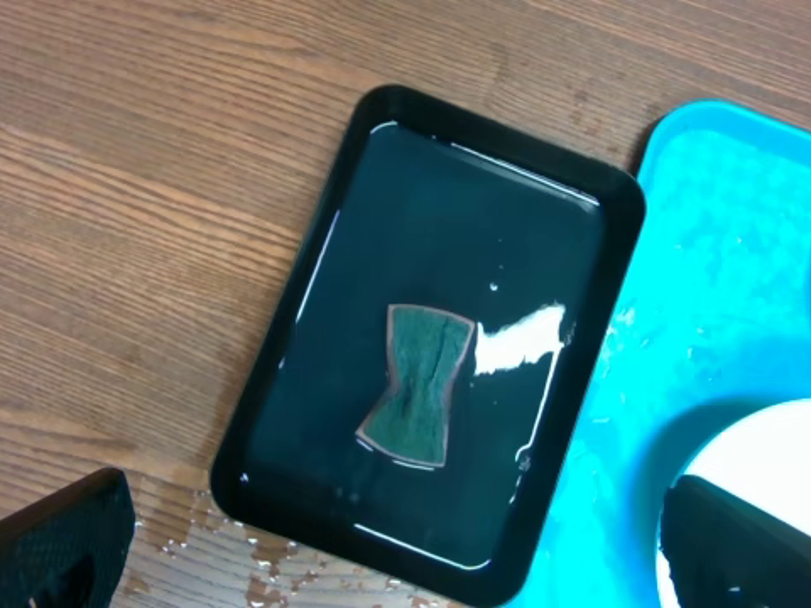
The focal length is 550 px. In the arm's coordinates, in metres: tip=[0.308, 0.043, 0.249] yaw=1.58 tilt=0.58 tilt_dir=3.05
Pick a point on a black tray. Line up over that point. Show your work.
Black tray: pixel (499, 220)
Where the gripper would land: (371, 409)
Gap right in the image ≈ 0.081 m
Gap up in the image ≈ 0.121 m
Image right, in the arm's axes = (cos(yaw), sin(yaw)) = (cos(1.58), sin(1.58)) = (-0.009, 1.000)
Image up, in the arm's axes = (-sin(yaw), cos(yaw)) = (-1.000, -0.009)
Move = gap right × image right + gap up × image up = 0.081 × (-0.009, 1.000) + 0.121 × (-1.000, -0.009) = (-0.122, 0.080) m
Target = tip + move = (0.308, 0.043) + (-0.122, 0.080) = (0.186, 0.123) m
Distance to move = √((-0.122)² + 0.080²) = 0.146 m
Lined up before the move (within 0.02 m)? 0.146 ≥ 0.02, so no
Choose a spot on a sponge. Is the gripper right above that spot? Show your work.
Sponge: pixel (419, 384)
Where the gripper would land: (371, 409)
Gap right in the image ≈ 0.028 m
Gap up in the image ≈ 0.016 m
Image right, in the arm's axes = (cos(yaw), sin(yaw)) = (cos(1.58), sin(1.58)) = (-0.009, 1.000)
Image up, in the arm's axes = (-sin(yaw), cos(yaw)) = (-1.000, -0.009)
Move = gap right × image right + gap up × image up = 0.028 × (-0.009, 1.000) + 0.016 × (-1.000, -0.009) = (-0.016, 0.028) m
Target = tip + move = (0.308, 0.043) + (-0.016, 0.028) = (0.292, 0.071) m
Distance to move = √((-0.016)² + 0.028²) = 0.032 m
Lined up (within 0.02 m)? 0.032 ≥ 0.02, so no
